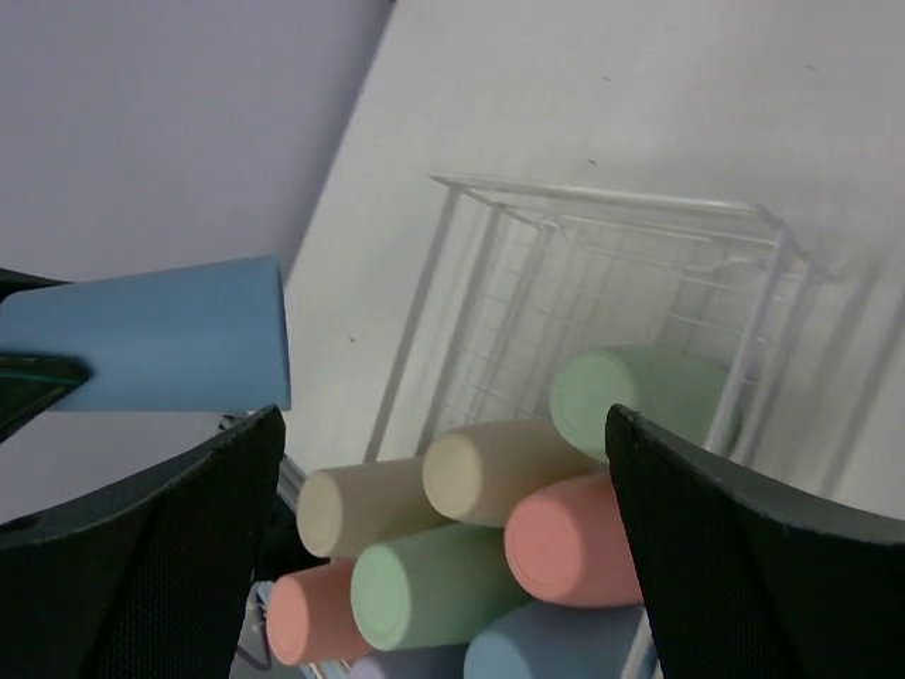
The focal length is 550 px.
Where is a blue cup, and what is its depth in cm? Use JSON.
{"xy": [190, 340], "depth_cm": 25.9}
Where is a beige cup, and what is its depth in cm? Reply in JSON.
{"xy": [482, 467], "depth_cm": 32.6}
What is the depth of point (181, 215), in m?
0.77
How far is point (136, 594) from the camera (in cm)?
7.9
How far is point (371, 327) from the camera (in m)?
0.67
